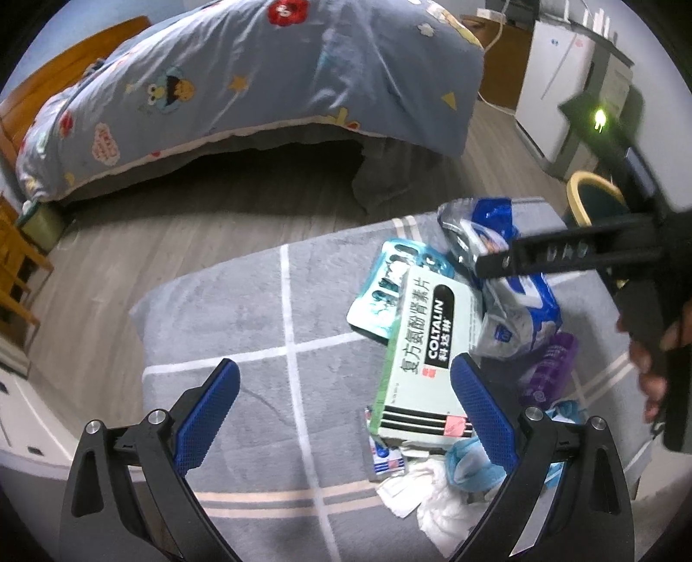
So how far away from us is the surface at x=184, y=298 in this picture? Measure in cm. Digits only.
23.1
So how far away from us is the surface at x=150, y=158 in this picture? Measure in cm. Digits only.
51.5
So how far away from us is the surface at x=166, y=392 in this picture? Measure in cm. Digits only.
18.4
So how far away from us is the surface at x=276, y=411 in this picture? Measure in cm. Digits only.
18.1
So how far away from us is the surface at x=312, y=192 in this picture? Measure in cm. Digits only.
63.0
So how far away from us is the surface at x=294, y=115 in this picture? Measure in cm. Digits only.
42.7
